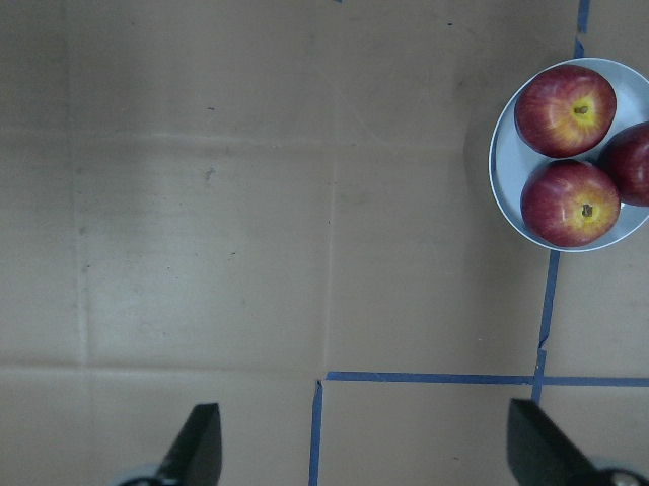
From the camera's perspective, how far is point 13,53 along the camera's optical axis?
427 millimetres

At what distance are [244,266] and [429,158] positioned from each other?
0.213 metres

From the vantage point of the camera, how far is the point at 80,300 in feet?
1.539

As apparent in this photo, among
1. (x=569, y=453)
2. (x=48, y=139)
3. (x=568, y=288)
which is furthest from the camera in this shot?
(x=568, y=288)

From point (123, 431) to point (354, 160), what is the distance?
0.374 meters

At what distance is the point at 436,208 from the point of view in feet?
1.539

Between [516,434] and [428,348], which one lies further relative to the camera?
[428,348]

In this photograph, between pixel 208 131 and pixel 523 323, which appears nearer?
pixel 208 131

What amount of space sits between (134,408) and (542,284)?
0.446 m

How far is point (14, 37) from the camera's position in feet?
1.393

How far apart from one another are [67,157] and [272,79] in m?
0.209

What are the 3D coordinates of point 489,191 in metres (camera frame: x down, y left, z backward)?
(-0.048, -0.158, -0.468)

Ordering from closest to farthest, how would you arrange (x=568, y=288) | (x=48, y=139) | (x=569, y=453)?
(x=569, y=453) → (x=48, y=139) → (x=568, y=288)

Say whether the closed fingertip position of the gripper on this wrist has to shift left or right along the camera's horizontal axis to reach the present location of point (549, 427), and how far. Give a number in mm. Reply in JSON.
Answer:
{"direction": "right", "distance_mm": 48}

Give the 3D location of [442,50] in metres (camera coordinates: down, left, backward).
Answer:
(-0.180, -0.106, -0.444)

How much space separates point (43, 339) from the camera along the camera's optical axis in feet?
1.556

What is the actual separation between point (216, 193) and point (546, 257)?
34.0 centimetres

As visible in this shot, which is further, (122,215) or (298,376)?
(298,376)

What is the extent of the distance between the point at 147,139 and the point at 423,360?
1.169 feet

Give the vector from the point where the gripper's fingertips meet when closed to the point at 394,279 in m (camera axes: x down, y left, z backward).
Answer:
(-0.019, -0.055, -0.320)

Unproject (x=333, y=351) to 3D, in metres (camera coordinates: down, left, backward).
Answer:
(0.117, -0.003, -0.490)

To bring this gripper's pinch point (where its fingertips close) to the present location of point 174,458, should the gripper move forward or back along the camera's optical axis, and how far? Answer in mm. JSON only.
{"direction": "back", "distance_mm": 46}

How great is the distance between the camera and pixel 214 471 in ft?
0.453

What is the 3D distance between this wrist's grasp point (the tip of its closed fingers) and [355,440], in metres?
0.384

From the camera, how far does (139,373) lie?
485 mm

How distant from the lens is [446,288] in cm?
48.3

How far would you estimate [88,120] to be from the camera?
1.444 feet
